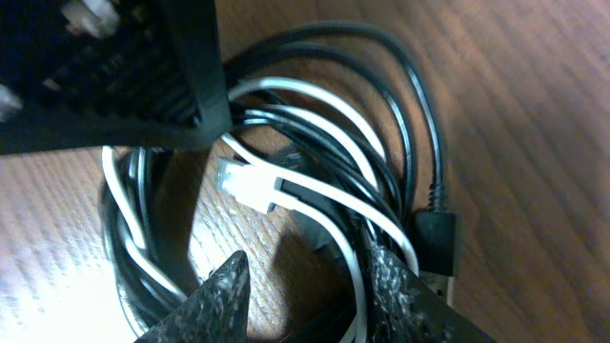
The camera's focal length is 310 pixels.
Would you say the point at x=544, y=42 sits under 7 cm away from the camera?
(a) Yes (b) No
(b) No
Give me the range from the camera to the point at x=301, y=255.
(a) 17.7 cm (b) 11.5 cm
(b) 11.5 cm
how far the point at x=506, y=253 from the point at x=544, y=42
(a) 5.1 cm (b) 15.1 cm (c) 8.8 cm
(c) 8.8 cm
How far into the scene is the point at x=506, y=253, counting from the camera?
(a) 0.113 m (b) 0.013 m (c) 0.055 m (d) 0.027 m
(a) 0.113 m
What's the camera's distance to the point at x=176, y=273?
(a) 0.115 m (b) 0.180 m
(a) 0.115 m
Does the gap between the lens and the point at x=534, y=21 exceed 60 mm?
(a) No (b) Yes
(b) Yes
